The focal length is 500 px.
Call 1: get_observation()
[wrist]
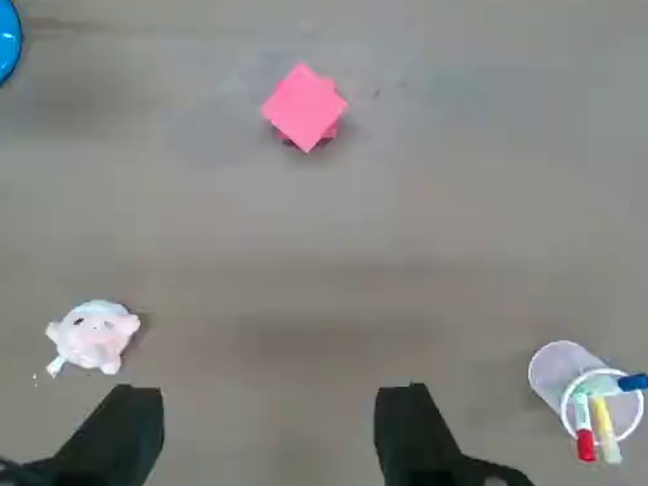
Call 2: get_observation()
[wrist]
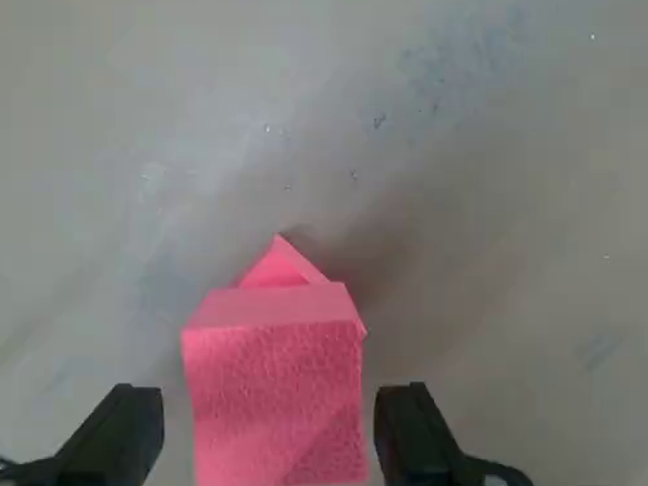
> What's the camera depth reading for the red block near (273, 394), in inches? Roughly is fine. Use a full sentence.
Along the camera's viewing axis, the red block near (273, 394) is 7 inches out.
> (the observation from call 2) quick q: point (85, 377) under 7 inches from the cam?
no
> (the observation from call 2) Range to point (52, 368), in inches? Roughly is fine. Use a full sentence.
Point (52, 368) is at a depth of 11 inches.
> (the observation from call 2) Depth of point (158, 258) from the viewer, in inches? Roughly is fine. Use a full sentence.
Looking through the camera, point (158, 258) is about 11 inches away.
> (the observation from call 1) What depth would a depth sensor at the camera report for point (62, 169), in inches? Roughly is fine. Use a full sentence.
From where the picture was taken, point (62, 169) is about 23 inches away.
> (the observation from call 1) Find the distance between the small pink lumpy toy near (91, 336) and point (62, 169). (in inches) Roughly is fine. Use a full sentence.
Taking depth into account, the small pink lumpy toy near (91, 336) and point (62, 169) are 8 inches apart.
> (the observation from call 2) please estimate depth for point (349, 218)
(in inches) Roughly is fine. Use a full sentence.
Measured from the camera, point (349, 218) is 11 inches away.
